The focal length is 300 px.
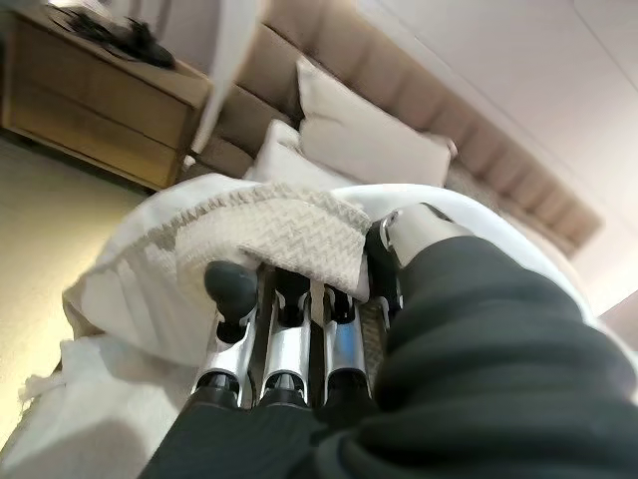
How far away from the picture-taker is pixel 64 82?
0.775 meters

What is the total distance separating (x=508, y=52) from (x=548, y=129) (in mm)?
428

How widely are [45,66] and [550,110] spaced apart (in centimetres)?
186.9

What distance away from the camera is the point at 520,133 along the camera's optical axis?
4.644 ft

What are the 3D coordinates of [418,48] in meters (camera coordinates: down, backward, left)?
(-0.779, -1.195, -0.407)

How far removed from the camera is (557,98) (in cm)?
135.0

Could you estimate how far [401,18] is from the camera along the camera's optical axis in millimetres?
1138

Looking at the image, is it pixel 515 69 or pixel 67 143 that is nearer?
pixel 67 143

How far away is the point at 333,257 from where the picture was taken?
0.090 metres

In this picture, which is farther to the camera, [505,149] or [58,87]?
[505,149]

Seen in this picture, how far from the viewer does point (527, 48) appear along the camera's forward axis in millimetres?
1238

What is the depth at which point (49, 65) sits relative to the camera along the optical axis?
2.462 ft

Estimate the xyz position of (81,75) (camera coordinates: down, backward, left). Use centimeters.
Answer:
(-44.0, -77.1, 60.7)

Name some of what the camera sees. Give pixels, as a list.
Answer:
- woven hem (268, 234)

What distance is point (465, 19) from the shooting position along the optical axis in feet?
3.824

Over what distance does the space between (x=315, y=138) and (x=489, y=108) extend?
0.924 meters

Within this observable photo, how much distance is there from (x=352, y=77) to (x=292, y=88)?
8.86 inches
